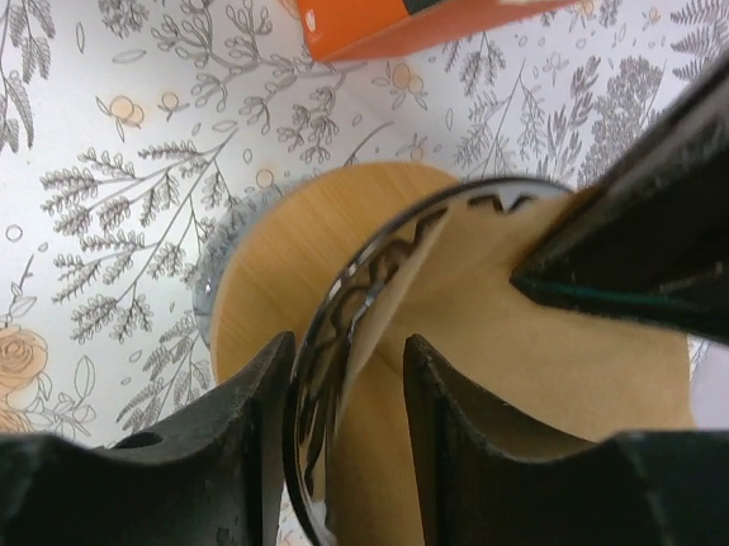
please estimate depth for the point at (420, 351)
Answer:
125 mm
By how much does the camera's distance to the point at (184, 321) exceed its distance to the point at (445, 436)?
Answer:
162 mm
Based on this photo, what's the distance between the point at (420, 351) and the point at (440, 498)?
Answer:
44 mm
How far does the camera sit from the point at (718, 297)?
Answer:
106 mm
